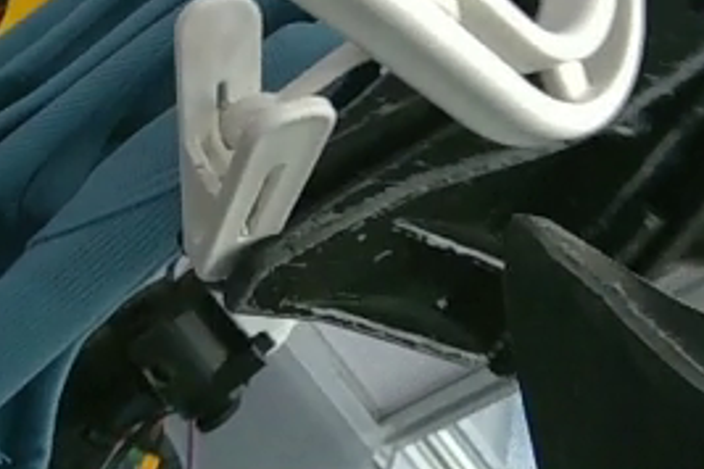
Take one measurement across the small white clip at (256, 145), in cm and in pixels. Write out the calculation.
Physical size ~ 4.0 cm
Endpoints: (253, 8), (259, 240)
Size in pixels = sqrt((259 - 253)**2 + (240 - 8)**2) = 232 px
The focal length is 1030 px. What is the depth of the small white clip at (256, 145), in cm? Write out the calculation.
Distance from the camera = focal length * physical size / size in pixels = 1030 * 4.0 / 232 = 17.8 cm
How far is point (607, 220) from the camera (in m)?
0.222
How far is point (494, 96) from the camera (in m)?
0.170
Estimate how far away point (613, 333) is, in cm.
10.0
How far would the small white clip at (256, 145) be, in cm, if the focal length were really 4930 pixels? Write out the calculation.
Distance from the camera = focal length * physical size / size in pixels = 4930 * 4.0 / 232 = 85.0 cm
